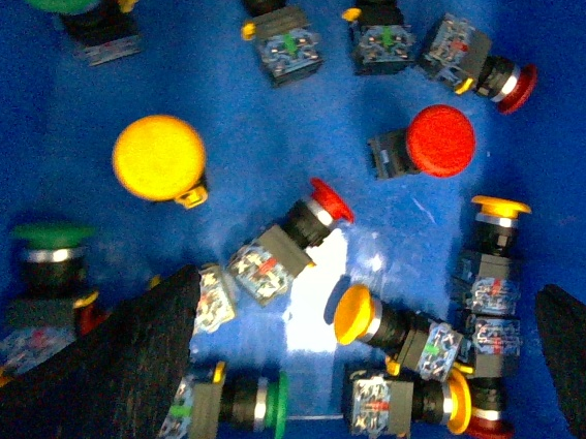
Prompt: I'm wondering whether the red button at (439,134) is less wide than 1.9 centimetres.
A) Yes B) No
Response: B)

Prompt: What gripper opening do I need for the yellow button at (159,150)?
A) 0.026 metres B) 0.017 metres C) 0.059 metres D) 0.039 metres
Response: D)

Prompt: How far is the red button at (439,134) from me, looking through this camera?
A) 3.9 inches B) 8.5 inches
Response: B)

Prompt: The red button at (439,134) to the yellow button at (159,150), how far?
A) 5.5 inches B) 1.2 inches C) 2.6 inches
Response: A)

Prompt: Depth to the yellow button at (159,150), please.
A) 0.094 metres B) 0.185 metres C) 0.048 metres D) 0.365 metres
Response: B)

